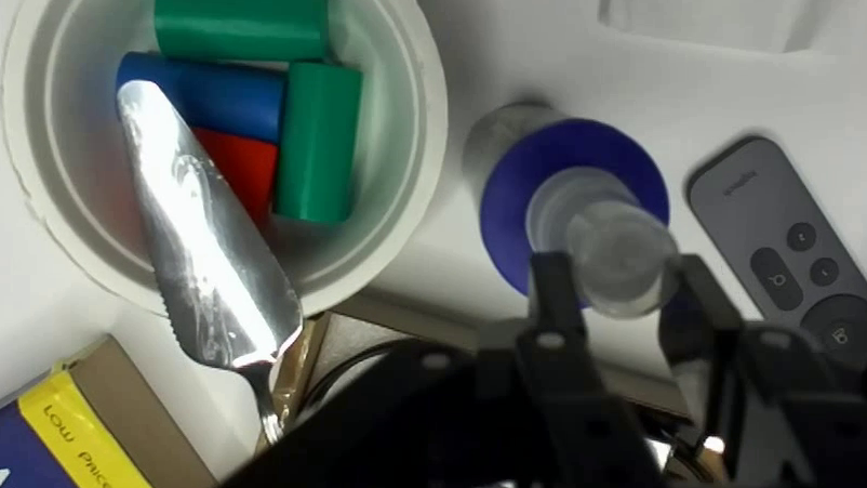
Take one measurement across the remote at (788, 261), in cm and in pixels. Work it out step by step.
Real span ≈ 4.6 cm
Endpoints: (747, 289), (834, 231)
Span in the image = √((834 - 747)² + (289 - 231)²) = 105 px
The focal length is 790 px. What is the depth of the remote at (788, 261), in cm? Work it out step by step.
Depth = focal length · real span / span in the image = 790 · 4.6 / 105 = 34.6 cm
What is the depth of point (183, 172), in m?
0.27
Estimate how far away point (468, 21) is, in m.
0.33
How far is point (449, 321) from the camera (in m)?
0.35
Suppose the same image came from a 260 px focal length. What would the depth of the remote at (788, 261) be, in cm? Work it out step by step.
Depth = focal length · real span / span in the image = 260 · 4.6 / 105 = 11.4 cm
